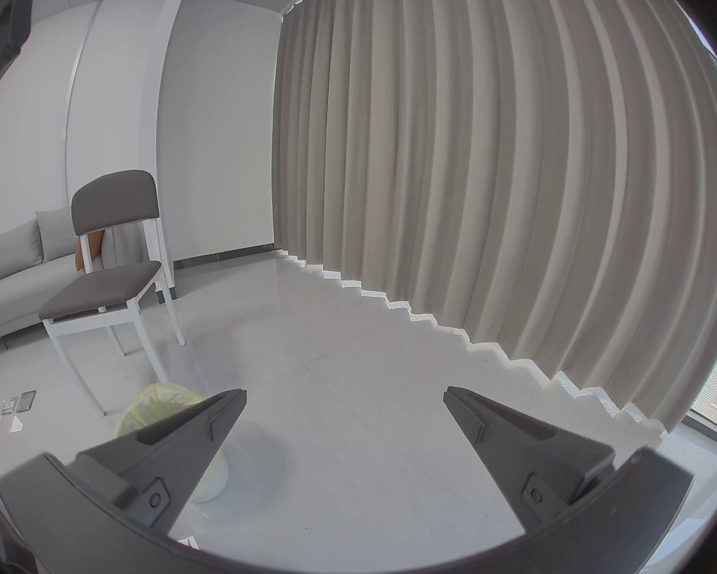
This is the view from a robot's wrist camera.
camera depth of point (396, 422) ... 64.3 cm.
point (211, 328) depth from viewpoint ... 100.0 cm.
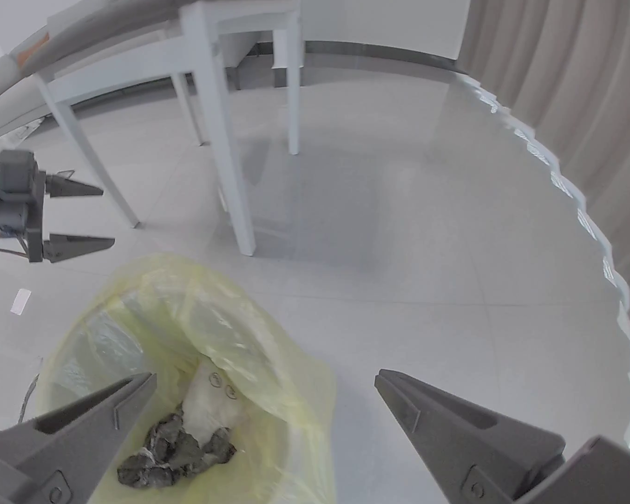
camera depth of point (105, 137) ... 80.4 cm.
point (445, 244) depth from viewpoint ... 59.4 cm.
